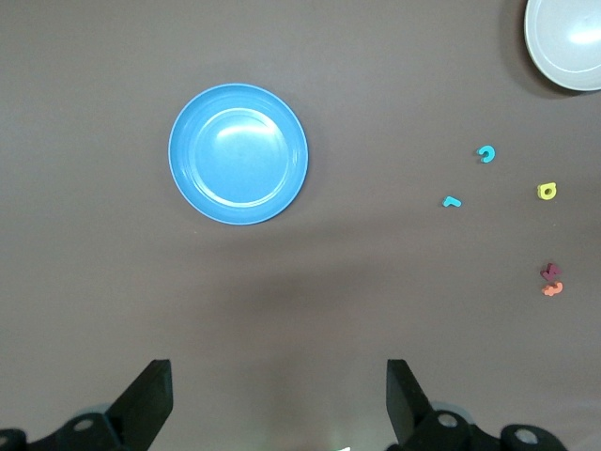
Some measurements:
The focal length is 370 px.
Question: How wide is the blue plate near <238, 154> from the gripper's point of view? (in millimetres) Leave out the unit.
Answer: 197

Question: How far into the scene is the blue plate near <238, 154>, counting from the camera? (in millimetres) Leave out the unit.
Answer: 533

